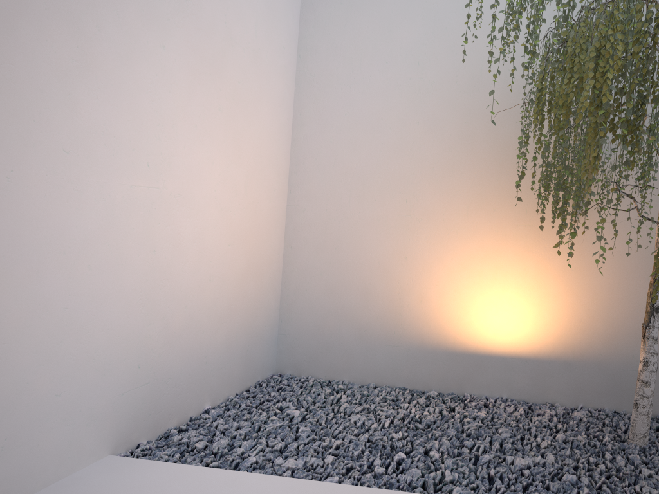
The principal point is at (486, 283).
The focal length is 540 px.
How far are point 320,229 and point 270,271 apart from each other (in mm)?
412

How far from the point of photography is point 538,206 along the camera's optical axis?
3.27 metres

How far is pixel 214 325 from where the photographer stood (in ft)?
9.62

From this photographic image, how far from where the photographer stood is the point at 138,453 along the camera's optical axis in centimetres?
235

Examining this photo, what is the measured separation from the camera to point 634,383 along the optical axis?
3.52m

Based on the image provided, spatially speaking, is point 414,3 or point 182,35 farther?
point 414,3

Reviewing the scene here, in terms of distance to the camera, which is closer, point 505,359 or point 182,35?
point 182,35

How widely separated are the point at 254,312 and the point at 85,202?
1435 mm

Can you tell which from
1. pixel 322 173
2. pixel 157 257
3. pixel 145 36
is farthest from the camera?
pixel 322 173

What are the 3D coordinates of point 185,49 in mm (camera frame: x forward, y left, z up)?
(2451, 1365, 1062)

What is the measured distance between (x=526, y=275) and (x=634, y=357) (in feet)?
2.91

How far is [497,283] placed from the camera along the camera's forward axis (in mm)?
3542

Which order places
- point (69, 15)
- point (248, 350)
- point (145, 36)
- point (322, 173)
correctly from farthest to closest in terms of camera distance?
point (322, 173) → point (248, 350) → point (145, 36) → point (69, 15)

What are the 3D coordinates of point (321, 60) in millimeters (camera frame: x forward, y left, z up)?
(3524, 1072, 1456)

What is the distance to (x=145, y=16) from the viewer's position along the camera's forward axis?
2195mm

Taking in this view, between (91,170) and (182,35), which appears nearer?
(91,170)

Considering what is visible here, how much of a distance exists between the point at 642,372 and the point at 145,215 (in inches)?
99.5

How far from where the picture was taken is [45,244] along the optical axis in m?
1.86

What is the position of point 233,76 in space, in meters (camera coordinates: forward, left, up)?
(2.86, 1.33, 1.09)

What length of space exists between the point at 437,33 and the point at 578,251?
1668mm

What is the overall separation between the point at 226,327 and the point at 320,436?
880 millimetres

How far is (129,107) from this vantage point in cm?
216

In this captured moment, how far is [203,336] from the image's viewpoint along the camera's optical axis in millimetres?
2842
